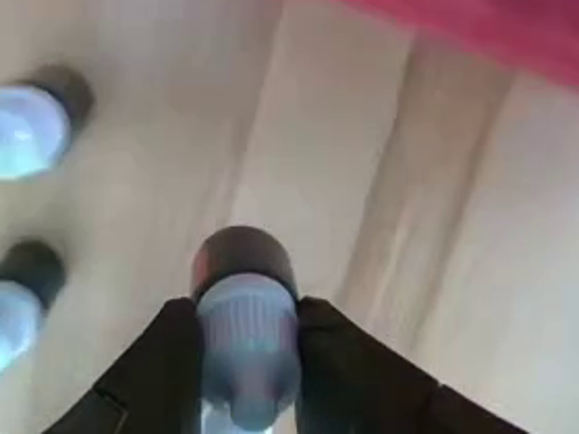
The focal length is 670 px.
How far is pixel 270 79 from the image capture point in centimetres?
16.0

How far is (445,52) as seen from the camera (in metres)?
0.160

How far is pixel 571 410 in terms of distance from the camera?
0.193m

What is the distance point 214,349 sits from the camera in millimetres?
93

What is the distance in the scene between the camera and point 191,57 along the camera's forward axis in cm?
15.8

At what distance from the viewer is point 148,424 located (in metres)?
0.065

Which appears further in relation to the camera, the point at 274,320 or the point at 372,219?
the point at 372,219

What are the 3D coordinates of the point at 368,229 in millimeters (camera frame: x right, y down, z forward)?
(19, 3, 174)

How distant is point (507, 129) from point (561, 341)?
60 mm

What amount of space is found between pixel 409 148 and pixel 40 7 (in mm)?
94

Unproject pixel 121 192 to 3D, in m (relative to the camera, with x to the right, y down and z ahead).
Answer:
(-0.043, -0.006, 0.168)

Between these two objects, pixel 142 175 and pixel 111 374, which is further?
pixel 142 175

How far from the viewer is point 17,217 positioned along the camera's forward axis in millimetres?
170

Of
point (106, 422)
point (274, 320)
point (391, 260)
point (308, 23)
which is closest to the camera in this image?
point (106, 422)

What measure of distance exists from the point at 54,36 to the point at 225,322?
96mm

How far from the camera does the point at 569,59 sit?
161 millimetres

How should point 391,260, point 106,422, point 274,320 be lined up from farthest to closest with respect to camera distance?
1. point 391,260
2. point 274,320
3. point 106,422

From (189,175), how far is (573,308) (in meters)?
0.103

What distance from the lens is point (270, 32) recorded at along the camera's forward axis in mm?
157

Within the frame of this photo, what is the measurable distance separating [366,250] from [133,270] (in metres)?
0.061

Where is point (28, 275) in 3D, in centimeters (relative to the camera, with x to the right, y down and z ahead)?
(-6.4, 1.4, 15.9)

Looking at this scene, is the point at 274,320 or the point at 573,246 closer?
the point at 274,320

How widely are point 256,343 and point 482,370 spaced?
0.114 meters
